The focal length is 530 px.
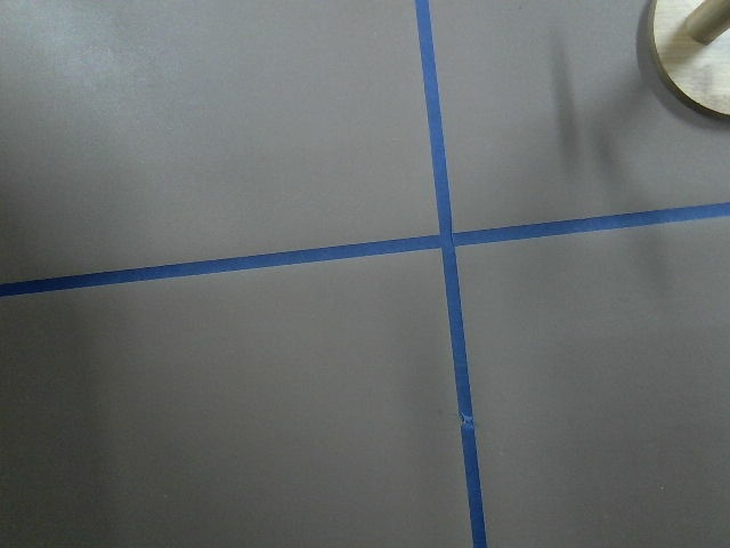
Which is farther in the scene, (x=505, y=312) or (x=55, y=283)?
(x=55, y=283)

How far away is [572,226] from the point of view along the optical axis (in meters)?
0.38

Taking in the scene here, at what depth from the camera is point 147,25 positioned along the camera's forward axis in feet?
1.33

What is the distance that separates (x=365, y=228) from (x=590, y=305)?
0.562 ft

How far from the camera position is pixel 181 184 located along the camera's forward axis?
1.330ft

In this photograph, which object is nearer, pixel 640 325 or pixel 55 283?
pixel 640 325

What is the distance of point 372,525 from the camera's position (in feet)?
1.30

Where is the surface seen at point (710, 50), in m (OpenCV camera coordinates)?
(0.239, -0.157, 0.365)

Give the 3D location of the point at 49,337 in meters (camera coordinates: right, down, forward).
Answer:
(-0.247, 0.047, 0.414)

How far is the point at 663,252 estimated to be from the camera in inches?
14.84

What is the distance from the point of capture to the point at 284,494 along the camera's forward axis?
15.76 inches

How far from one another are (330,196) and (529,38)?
0.604 ft

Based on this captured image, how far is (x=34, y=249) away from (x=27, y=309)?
0.05m

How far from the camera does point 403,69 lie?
0.39 meters

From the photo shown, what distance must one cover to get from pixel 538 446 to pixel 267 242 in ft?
0.82

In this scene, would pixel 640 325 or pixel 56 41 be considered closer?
pixel 640 325

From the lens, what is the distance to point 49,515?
41.5 cm

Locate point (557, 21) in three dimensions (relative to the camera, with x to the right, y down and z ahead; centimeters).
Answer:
(13.8, -18.4, 38.1)

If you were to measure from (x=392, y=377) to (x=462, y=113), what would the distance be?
200mm

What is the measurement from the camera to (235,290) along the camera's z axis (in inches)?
15.84

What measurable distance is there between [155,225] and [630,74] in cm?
36.6
